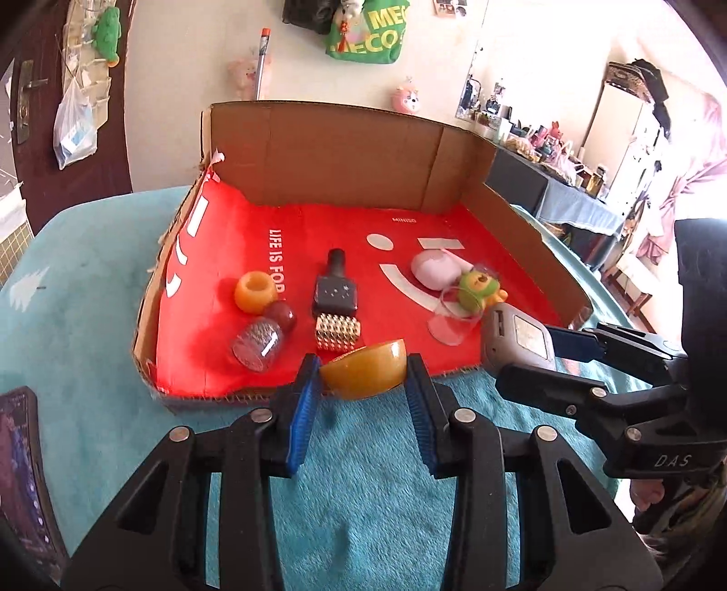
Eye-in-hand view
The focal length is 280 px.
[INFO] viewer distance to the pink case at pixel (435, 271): 0.26 m
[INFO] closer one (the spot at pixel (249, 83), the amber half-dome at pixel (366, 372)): the amber half-dome at pixel (366, 372)
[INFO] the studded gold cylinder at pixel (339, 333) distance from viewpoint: 0.19 m
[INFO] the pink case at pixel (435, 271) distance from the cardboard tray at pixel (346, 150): 0.18 m
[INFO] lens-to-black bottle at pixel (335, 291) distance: 0.22 m
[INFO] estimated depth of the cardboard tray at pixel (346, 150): 0.31 m
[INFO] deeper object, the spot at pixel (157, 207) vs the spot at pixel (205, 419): the spot at pixel (157, 207)
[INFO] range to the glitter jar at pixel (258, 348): 0.17 m
